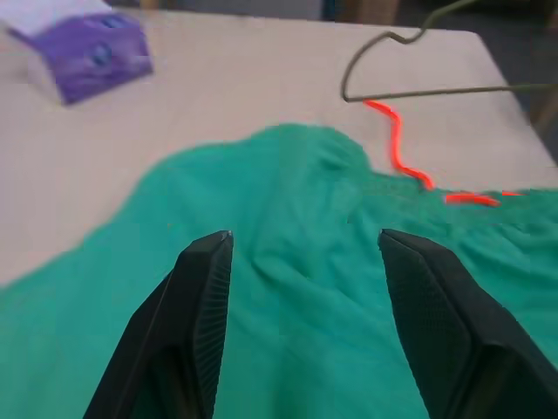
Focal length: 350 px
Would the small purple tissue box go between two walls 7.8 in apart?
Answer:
Yes.
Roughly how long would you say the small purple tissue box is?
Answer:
5.1 in.
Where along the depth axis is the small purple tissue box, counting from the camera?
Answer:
14.2 in.
